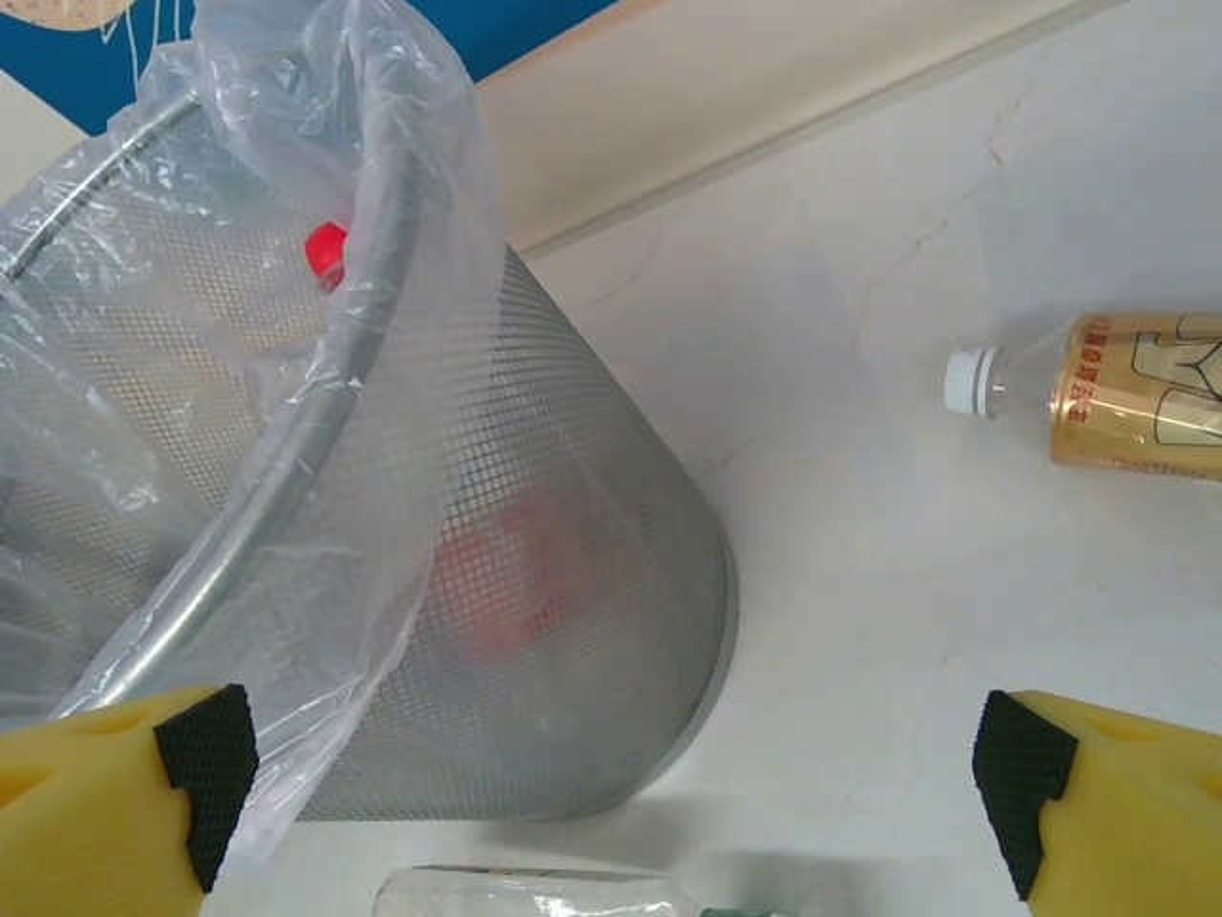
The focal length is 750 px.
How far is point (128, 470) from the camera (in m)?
0.338
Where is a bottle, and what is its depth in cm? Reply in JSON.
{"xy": [1121, 390], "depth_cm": 27.8}
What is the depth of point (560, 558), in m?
0.271
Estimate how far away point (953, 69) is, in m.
0.468
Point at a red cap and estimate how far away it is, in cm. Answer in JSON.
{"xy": [325, 247], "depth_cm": 30.6}
